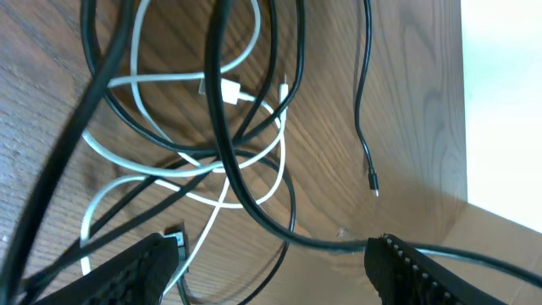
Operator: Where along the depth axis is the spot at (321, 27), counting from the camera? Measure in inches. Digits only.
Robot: 8.2
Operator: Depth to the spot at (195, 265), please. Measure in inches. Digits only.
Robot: 8.7
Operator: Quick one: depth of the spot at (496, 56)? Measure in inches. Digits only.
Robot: 14.3
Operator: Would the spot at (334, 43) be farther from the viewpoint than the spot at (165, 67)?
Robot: yep
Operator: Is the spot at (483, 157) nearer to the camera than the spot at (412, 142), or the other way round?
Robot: spot at (412, 142)
